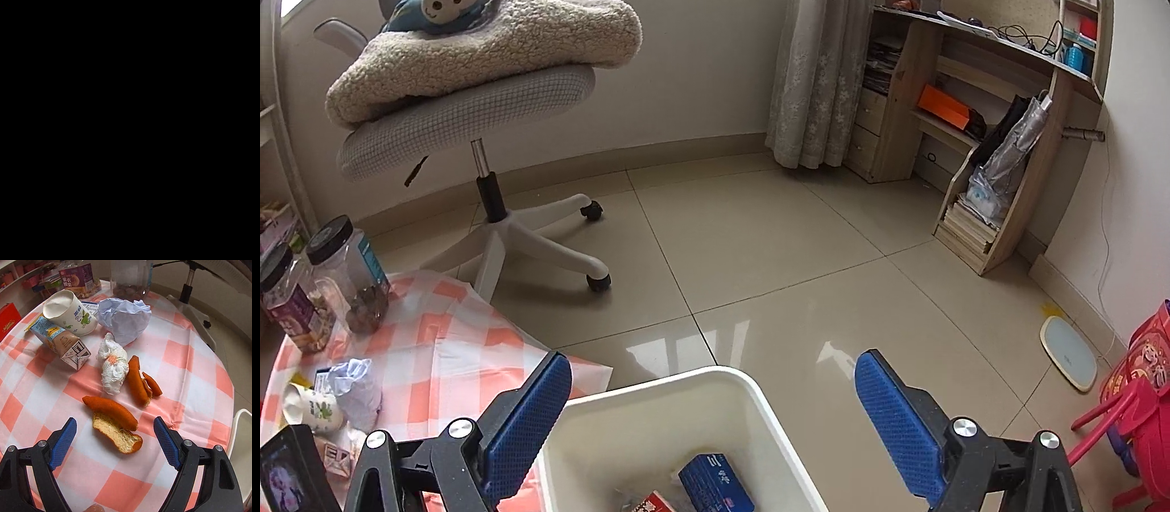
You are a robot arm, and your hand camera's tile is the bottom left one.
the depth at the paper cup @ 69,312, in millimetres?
Maybe 123 mm.
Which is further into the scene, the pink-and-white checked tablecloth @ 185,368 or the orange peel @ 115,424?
That's the pink-and-white checked tablecloth.
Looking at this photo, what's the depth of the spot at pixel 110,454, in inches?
Looks like 4.8 in.
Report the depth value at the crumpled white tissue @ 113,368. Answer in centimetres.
Depth: 13.6 cm.
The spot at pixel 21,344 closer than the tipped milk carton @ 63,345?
no
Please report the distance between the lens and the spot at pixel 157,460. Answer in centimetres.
I'd estimate 12.0 cm.
